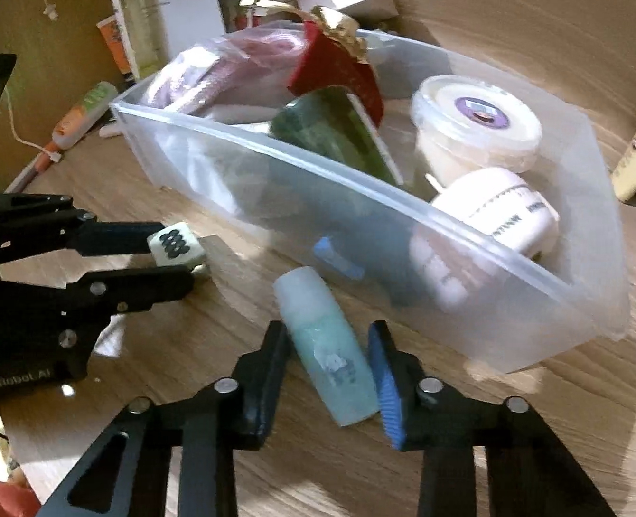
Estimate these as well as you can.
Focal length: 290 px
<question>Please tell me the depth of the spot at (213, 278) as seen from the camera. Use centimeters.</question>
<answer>15 centimeters</answer>
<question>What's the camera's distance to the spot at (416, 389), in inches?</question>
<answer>3 inches</answer>
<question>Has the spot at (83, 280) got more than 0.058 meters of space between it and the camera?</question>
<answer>yes</answer>
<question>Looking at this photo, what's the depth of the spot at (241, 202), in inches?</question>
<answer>5 inches</answer>
